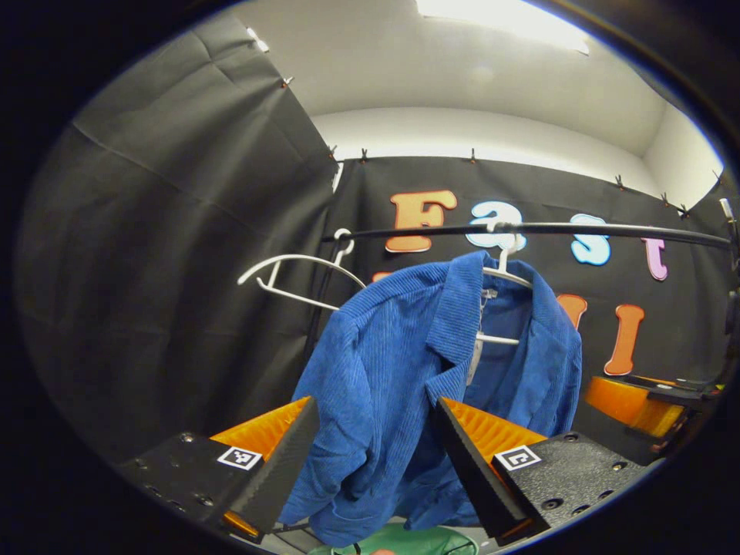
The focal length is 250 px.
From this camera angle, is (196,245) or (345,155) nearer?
(196,245)

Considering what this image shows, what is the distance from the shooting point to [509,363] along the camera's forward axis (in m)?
0.28

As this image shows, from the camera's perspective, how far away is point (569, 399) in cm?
25.2

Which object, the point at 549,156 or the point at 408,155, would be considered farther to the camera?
the point at 549,156

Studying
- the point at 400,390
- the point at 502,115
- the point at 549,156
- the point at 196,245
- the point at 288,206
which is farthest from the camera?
the point at 502,115

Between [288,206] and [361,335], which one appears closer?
[361,335]

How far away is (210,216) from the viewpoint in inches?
20.79

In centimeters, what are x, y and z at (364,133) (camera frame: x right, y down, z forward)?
(-6.7, -145.6, 185.4)

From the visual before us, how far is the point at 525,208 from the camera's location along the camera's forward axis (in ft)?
2.53

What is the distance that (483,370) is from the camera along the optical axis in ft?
0.99

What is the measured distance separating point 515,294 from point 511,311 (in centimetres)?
2.9

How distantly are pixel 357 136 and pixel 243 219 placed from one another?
1756 mm

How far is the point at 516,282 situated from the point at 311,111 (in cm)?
271.2

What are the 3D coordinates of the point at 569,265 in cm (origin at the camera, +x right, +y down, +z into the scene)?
(68.6, -5.1, 64.7)

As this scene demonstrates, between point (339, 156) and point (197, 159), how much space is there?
2.855ft

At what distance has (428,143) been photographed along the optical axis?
1649 mm

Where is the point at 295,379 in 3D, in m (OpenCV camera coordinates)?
(-0.325, 0.497, 0.946)

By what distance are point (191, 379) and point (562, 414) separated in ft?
2.75

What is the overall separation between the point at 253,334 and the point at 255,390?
0.24 meters

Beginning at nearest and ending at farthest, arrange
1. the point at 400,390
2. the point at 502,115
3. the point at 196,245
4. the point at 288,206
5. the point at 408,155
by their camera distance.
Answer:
1. the point at 400,390
2. the point at 196,245
3. the point at 288,206
4. the point at 408,155
5. the point at 502,115

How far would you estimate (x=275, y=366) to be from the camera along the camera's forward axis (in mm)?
836

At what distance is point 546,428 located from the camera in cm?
22.6

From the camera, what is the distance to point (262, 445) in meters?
0.08
